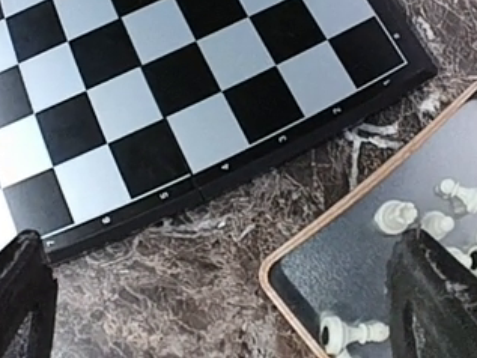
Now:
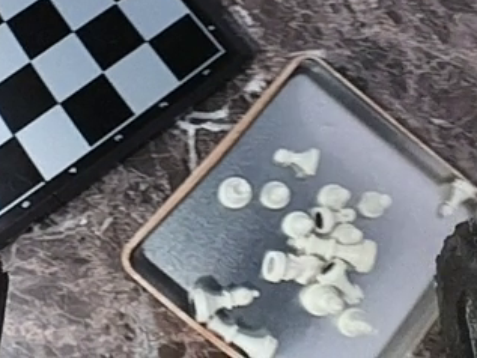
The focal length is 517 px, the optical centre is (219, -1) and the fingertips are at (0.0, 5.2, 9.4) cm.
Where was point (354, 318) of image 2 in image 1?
out of view
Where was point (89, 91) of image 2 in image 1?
[257, 83]
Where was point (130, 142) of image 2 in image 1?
[293, 145]
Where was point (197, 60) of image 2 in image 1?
[379, 69]
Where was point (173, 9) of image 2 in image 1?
[359, 10]
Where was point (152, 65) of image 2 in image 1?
[330, 66]
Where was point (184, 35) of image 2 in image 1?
[367, 39]
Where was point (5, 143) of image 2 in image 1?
[152, 125]
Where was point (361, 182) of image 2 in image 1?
out of view
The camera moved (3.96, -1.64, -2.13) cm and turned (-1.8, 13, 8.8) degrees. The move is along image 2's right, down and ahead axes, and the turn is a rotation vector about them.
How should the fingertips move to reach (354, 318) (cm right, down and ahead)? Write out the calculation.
In image 1: out of view, so can't triangulate
Estimated depth: about 25.2 cm
Right of the camera: about 7.8 cm
Down from the camera: about 18.4 cm
Offset = (right, down, depth) - fingertips = (7.8, 18.4, 25.2) - (0.0, 5.2, 9.4) = (7.8, 13.2, 15.8) cm
Between the fingers? no
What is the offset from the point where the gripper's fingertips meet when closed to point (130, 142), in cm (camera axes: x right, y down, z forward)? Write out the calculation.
In image 1: (293, 145)
Lens distortion: too large to triangulate
Estimated depth: about 27.5 cm
Right of the camera: about -4.9 cm
Down from the camera: about 7.9 cm
Offset = (right, down, depth) - fingertips = (-4.9, 7.9, 27.5) - (0.0, 5.2, 9.4) = (-4.9, 2.7, 18.1) cm
Between the fingers? no
